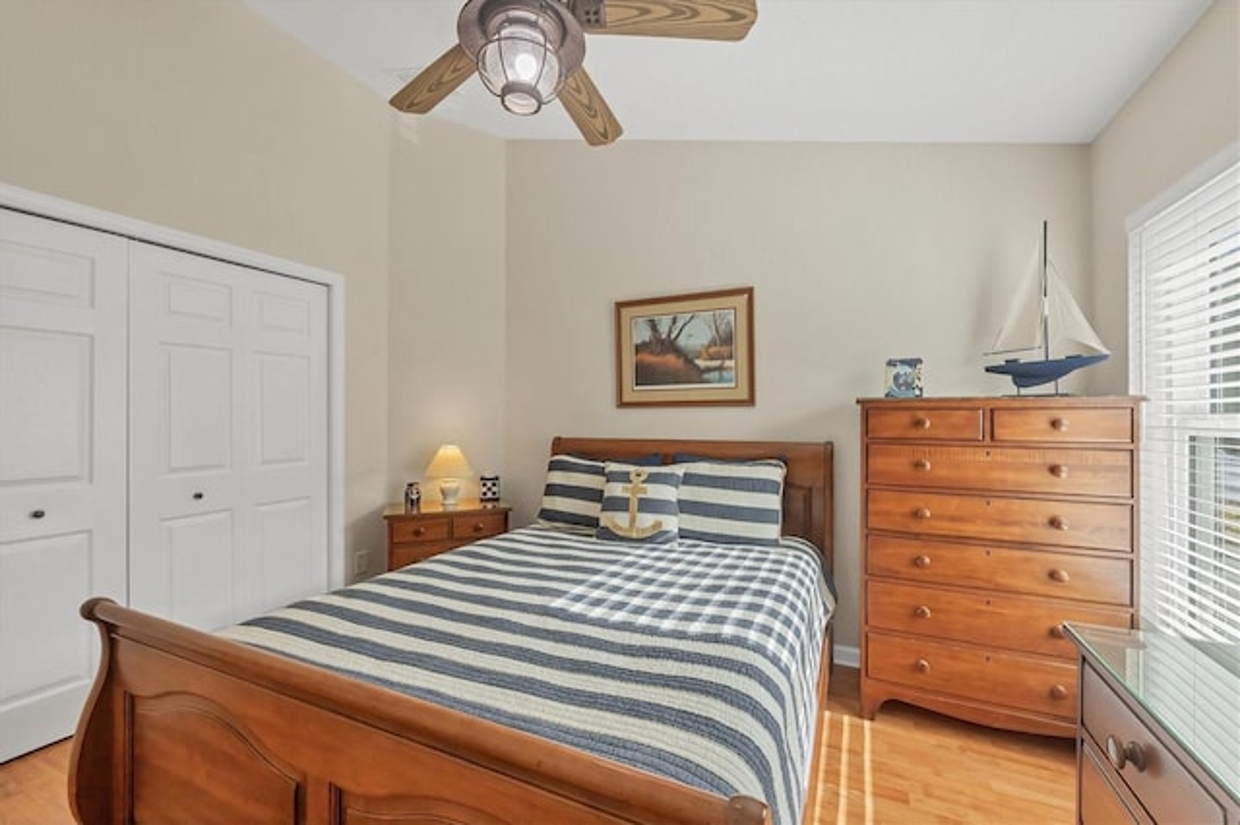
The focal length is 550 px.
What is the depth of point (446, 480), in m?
3.236
